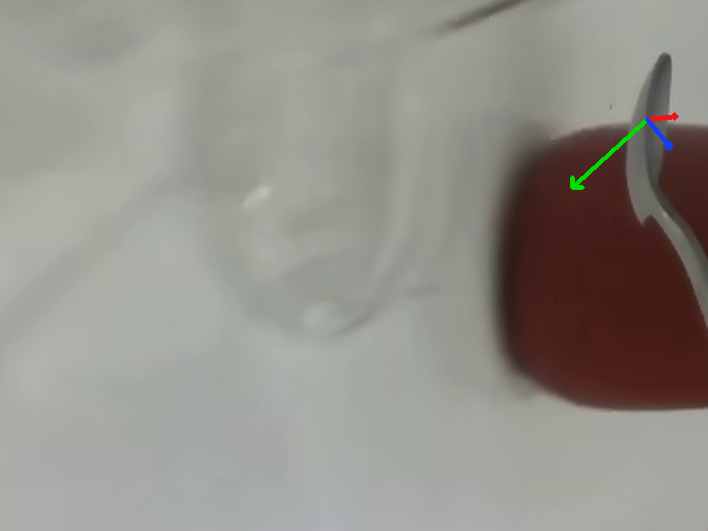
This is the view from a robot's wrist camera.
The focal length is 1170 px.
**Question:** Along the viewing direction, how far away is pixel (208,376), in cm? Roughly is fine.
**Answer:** 24 centimetres

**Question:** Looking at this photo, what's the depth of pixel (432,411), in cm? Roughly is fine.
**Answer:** 34 centimetres

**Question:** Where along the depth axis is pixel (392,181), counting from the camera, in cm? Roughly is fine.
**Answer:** 31 centimetres

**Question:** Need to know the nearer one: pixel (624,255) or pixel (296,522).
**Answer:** Pixel (296,522)

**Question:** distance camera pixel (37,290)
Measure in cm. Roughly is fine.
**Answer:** 20 centimetres

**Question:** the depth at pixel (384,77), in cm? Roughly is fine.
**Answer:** 30 centimetres

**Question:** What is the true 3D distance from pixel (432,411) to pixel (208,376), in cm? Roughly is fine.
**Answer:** 11 centimetres

